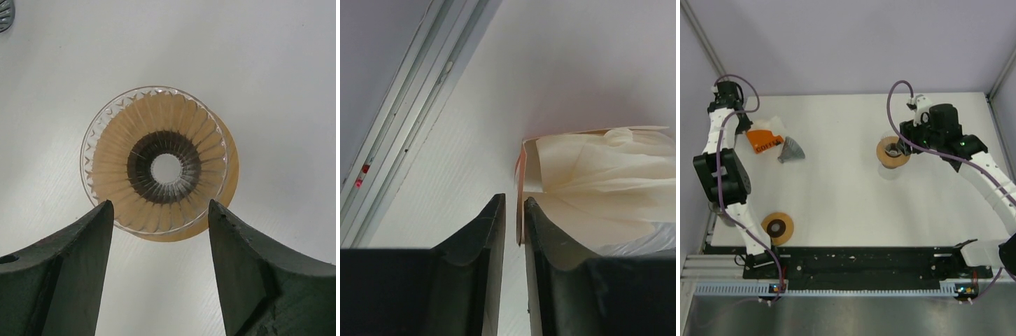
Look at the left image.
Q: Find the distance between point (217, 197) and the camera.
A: about 21.1 cm
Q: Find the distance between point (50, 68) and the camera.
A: about 40.5 cm
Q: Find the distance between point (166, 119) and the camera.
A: about 22.5 cm
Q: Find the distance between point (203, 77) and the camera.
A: about 37.3 cm
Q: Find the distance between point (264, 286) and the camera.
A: about 6.8 cm
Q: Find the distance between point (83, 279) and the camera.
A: about 9.3 cm
